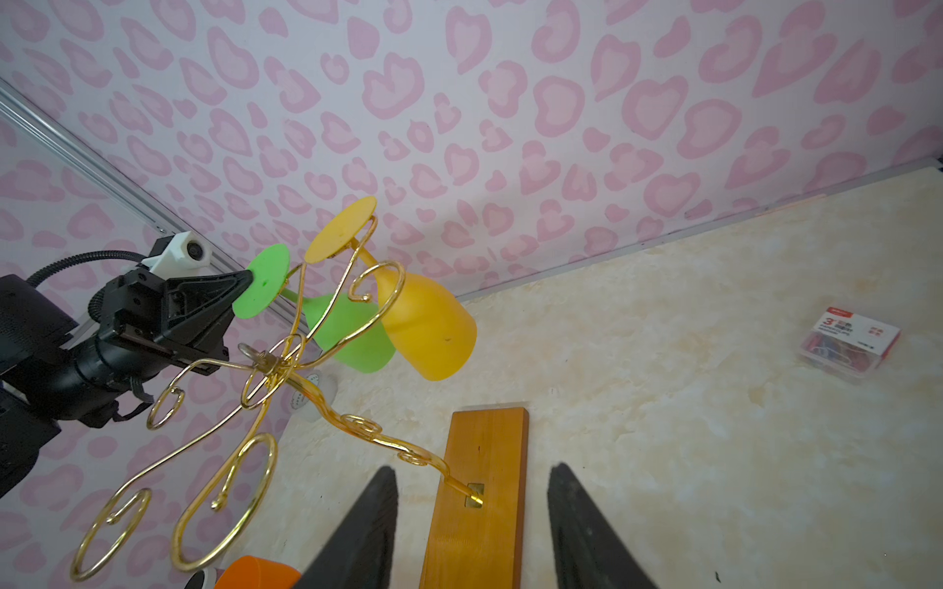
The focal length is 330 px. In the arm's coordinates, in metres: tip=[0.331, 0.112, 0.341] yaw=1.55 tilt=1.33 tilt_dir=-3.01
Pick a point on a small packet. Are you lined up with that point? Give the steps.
Small packet: pixel (846, 344)
Spot straight below the gripper: below the picture
Error right in the picture ~ 0.234 m
Error up in the picture ~ 0.162 m
Picture right, in the arm's axes = (cos(yaw), sin(yaw)) = (cos(1.55), sin(1.55)) = (0.021, 1.000)
Picture up, in the arm's axes = (-sin(yaw), cos(yaw)) = (-1.000, 0.021)
Move = error right * picture right + error up * picture up = 0.234 * (0.021, 1.000) + 0.162 * (-1.000, 0.021) = (-0.157, 0.237) m
New position = tip + move = (0.331, 0.112) + (-0.157, 0.237) = (0.174, 0.349) m
Length of the move = sqrt((-0.157)**2 + 0.237**2) = 0.284 m
Lined up (within 0.02 m)? 0.284 >= 0.02, so no
